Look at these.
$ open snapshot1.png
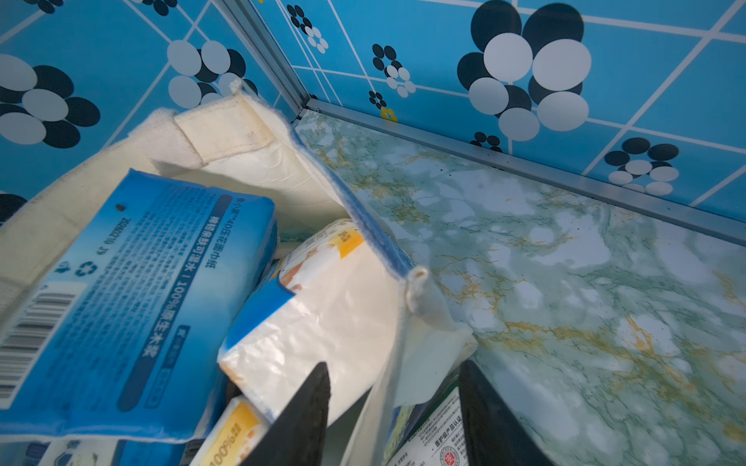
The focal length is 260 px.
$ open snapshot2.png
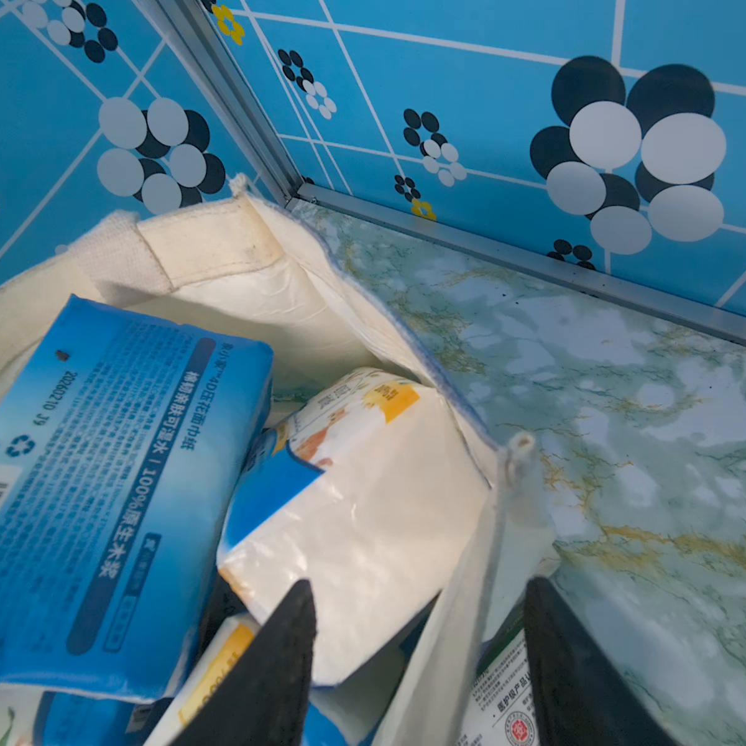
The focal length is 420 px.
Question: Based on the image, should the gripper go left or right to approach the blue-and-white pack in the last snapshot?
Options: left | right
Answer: left

